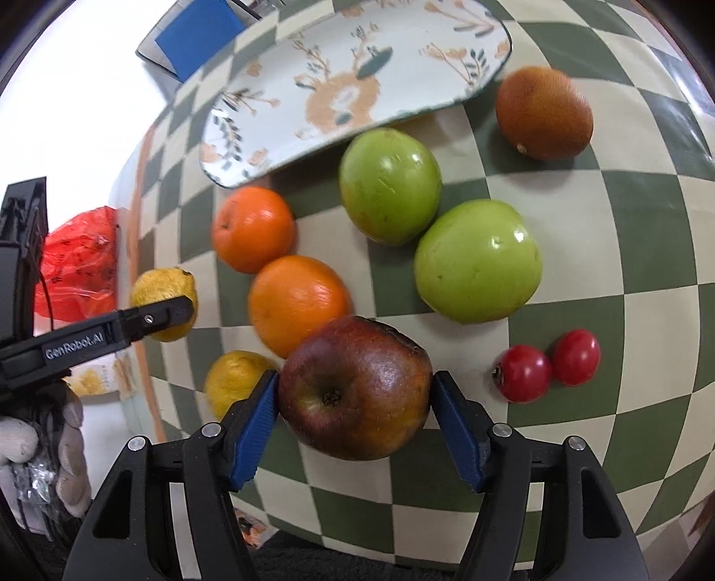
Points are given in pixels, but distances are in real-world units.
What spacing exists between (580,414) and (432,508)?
125 millimetres

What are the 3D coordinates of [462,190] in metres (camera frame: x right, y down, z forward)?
(0.062, -0.066, 0.143)

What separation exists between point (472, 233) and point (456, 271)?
0.017 m

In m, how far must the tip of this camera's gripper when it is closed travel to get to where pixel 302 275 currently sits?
0.061

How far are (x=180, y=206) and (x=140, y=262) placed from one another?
0.518 ft

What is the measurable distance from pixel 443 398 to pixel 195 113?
431 millimetres

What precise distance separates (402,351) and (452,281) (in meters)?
0.034

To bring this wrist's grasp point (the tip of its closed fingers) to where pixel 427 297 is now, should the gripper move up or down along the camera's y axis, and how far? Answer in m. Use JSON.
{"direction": "up", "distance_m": 0.039}

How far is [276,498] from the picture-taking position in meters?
0.231

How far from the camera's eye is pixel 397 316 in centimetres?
16.6

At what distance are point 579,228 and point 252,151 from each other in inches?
9.84

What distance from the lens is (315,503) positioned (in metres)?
0.208

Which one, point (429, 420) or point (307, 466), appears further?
point (307, 466)

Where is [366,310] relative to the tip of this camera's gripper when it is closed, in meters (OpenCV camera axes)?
(0.006, -0.032, 0.045)

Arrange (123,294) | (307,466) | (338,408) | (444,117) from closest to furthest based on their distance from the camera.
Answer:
(338,408) → (444,117) → (307,466) → (123,294)

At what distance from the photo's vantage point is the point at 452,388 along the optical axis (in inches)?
3.66

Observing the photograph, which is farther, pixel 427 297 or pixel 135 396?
pixel 135 396

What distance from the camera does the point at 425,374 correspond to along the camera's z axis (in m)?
0.102

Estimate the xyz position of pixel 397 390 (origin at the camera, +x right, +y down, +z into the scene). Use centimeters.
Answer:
(1.5, 3.0, 9.1)

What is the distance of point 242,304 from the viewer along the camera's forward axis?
0.739 ft

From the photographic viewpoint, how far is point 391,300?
166 mm

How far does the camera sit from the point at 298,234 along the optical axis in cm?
19.4

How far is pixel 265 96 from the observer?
19.6 centimetres

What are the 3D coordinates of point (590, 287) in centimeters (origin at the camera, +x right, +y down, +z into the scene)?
(13.2, -0.9, 11.2)

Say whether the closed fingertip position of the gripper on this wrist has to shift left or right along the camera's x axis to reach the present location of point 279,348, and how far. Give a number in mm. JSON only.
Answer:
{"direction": "left", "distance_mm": 44}

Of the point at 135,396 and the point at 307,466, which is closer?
the point at 307,466

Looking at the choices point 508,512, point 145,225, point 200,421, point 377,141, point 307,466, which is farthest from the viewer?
point 145,225
